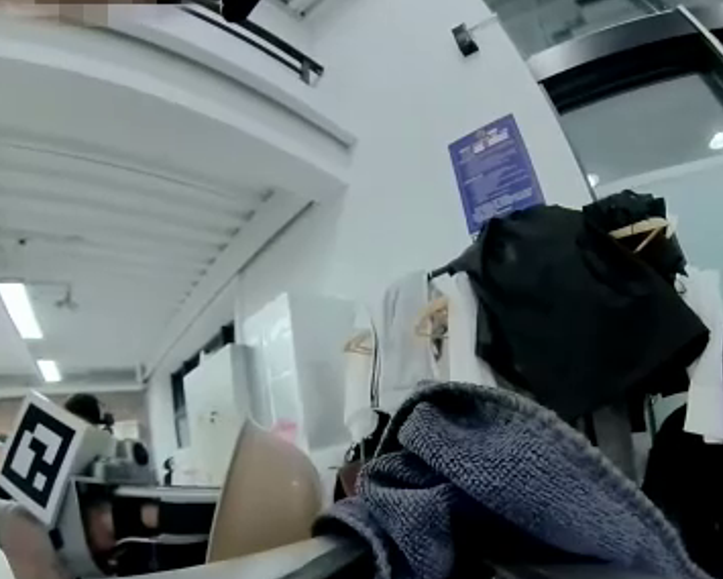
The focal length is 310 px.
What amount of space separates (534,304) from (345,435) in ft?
3.118

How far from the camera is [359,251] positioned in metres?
1.554

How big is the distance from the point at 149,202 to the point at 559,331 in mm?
2391

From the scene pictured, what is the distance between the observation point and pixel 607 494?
5.3 cm

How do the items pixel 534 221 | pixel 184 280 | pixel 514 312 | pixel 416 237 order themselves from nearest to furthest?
1. pixel 514 312
2. pixel 534 221
3. pixel 416 237
4. pixel 184 280

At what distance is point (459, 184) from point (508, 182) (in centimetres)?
20.6

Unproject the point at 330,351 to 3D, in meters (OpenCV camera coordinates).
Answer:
(-0.135, 0.262, 1.318)

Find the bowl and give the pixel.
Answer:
(265, 498)

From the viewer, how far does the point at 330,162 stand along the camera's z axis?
171.2cm

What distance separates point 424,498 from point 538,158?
1223 millimetres

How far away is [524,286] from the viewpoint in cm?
59.0

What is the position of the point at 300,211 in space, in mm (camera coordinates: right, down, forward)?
(-379, -490, 1983)

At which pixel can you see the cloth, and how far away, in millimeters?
(455, 510), 73 millimeters

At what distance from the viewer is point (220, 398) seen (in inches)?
57.06

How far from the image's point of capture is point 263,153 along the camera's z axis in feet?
4.858

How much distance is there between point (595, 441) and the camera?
0.446 metres

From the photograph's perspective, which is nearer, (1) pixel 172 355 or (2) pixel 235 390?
(2) pixel 235 390

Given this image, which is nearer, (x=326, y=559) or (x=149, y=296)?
(x=326, y=559)

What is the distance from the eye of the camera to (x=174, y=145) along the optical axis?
4.383 feet
